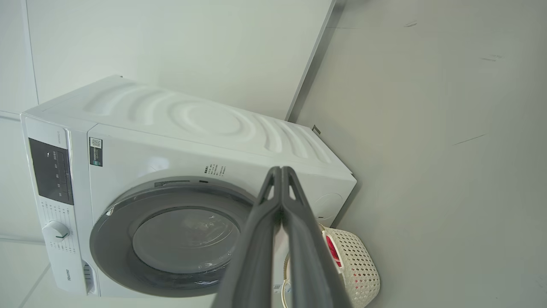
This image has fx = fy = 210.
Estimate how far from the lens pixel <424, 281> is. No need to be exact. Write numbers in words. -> Forty-one centimetres.
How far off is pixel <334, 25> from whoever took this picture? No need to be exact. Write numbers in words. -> Ninety-one centimetres.
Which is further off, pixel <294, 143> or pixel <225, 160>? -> Pixel <294, 143>.
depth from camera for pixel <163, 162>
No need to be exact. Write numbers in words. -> Forty-seven centimetres.
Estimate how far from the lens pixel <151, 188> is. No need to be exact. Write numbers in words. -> Forty-eight centimetres.
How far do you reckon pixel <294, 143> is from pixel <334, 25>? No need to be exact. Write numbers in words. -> Sixty-two centimetres.
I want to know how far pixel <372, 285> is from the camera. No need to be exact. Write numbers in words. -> Forty-nine centimetres.
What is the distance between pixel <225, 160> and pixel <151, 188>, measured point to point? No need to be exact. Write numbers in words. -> Eighteen centimetres.
